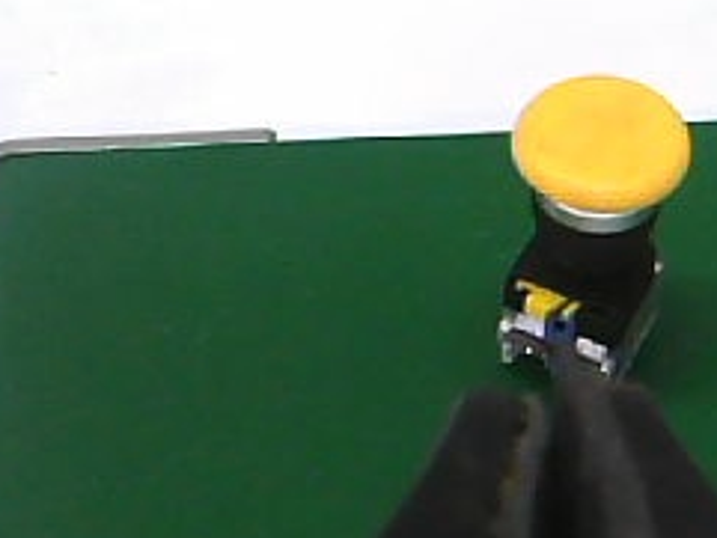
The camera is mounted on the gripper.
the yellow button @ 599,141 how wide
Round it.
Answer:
4 cm.
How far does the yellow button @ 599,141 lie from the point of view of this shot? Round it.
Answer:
31 cm.
